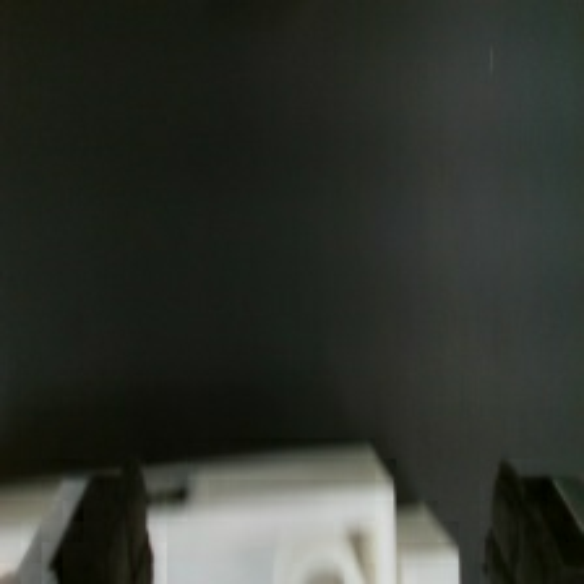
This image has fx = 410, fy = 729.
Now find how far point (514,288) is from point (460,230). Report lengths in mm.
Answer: I get 28 mm.
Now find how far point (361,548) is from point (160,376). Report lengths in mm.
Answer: I get 86 mm.
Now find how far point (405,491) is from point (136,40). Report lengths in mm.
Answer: I get 150 mm.
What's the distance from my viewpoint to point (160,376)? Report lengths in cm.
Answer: About 16.3 cm from the camera.
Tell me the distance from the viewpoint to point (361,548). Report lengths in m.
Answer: The depth is 0.156 m.
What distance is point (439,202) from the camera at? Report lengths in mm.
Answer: 174 mm, roughly.
